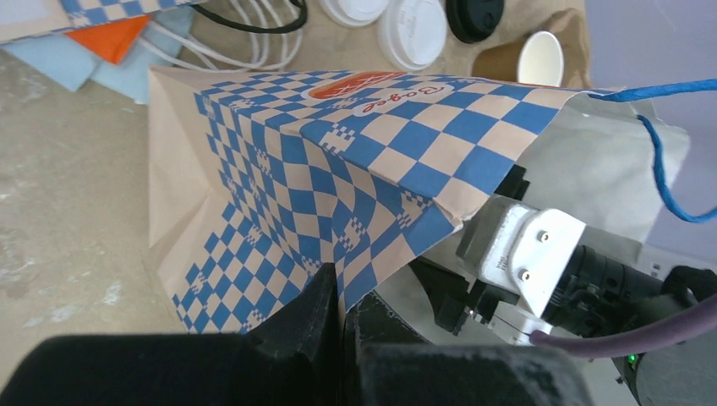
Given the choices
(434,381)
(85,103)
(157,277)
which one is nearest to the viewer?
(434,381)

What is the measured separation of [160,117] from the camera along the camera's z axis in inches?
11.15

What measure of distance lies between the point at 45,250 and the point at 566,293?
383 millimetres

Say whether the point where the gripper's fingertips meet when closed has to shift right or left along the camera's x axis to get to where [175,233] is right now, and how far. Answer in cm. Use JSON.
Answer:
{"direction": "left", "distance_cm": 15.3}

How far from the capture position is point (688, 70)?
575 mm

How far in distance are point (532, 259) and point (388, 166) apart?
102 millimetres

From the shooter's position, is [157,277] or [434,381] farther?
[157,277]

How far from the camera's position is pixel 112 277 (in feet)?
1.035

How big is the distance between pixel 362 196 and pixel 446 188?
0.035 meters

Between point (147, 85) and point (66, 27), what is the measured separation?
60 mm

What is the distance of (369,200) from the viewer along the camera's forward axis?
0.382 feet

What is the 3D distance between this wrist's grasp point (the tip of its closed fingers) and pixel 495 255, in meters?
0.072

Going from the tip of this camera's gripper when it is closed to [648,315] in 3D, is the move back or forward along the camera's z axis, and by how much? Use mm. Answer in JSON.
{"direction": "forward", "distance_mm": 31}

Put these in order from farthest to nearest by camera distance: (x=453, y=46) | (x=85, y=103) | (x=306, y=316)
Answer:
(x=453, y=46)
(x=85, y=103)
(x=306, y=316)

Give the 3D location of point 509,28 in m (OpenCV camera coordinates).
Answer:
(0.208, -0.254, 0.515)

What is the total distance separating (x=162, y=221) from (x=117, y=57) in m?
0.130

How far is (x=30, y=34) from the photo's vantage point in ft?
0.778

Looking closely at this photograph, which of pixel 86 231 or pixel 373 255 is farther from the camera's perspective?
pixel 86 231

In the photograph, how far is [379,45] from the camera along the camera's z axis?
15.99 inches

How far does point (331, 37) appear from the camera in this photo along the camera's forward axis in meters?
0.374

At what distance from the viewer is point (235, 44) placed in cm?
32.3

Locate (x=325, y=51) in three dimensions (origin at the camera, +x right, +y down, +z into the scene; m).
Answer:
(-0.039, -0.160, 0.374)

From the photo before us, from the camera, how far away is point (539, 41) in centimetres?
41.9

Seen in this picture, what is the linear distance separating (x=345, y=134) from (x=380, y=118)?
0.014 meters

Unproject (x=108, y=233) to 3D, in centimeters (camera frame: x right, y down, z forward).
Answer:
(-21.8, 2.3, 30.7)

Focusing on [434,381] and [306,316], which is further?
[306,316]

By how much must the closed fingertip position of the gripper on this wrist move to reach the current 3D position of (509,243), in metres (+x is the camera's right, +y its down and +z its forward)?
(0.075, -0.008, 0.020)
